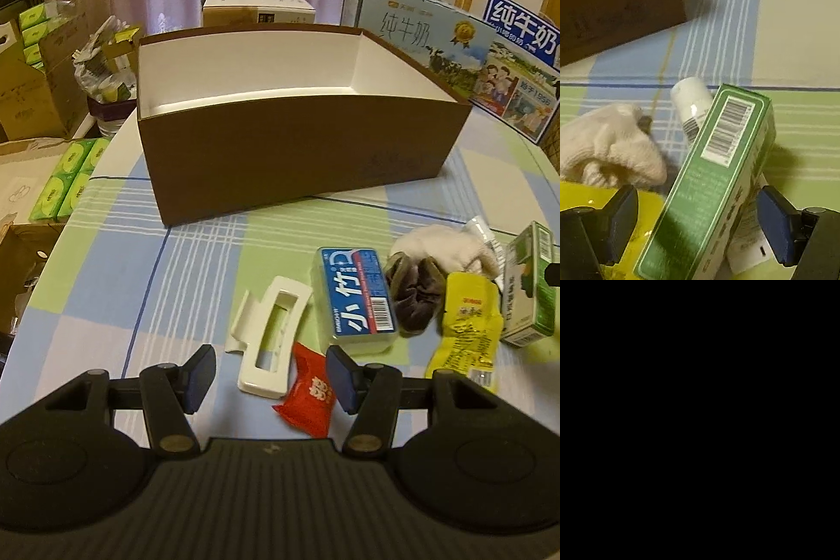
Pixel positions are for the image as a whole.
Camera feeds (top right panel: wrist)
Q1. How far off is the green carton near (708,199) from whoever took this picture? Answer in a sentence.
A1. Measured from the camera, the green carton near (708,199) is 0.186 m away.

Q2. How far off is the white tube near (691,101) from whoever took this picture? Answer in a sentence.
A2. Measured from the camera, the white tube near (691,101) is 0.265 m away.

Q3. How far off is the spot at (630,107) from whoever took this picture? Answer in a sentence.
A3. Measured from the camera, the spot at (630,107) is 0.278 m away.

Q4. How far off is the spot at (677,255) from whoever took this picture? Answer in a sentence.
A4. Measured from the camera, the spot at (677,255) is 0.179 m away.

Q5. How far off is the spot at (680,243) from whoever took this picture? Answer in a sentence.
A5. Measured from the camera, the spot at (680,243) is 0.181 m away.

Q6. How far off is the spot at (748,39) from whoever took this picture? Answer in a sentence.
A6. Measured from the camera, the spot at (748,39) is 0.316 m away.

